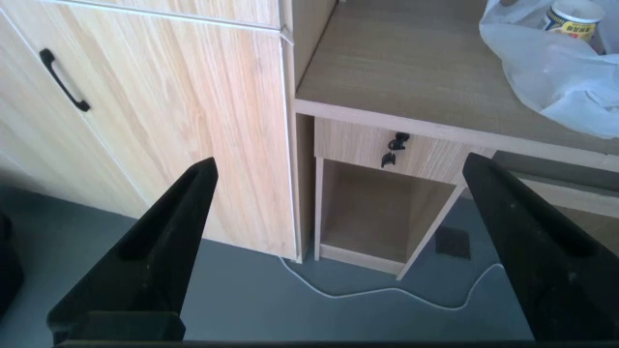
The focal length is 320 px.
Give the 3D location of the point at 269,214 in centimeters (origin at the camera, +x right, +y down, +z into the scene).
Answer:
(-10.6, 9.1, 85.4)

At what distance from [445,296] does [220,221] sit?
80.1 centimetres

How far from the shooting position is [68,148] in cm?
88.7

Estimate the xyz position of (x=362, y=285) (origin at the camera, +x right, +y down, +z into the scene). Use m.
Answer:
(0.189, 0.369, 1.102)

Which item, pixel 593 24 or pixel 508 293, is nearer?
pixel 593 24

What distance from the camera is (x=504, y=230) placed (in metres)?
0.10

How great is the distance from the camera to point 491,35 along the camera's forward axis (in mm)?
531

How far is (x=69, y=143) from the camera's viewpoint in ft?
2.82

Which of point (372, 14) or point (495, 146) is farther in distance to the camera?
point (372, 14)

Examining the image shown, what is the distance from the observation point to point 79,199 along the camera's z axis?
1.29 meters

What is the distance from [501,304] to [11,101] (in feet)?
5.05

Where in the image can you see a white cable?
(387, 289)

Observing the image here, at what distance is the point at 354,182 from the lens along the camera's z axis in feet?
3.93

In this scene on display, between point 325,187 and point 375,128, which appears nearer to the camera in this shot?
point 375,128

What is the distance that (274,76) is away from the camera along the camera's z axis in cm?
46.8

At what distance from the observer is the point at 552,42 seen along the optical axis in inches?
16.61

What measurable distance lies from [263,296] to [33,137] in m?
0.86

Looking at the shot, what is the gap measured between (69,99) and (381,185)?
971 millimetres

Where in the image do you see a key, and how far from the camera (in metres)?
[397,145], 0.536 metres
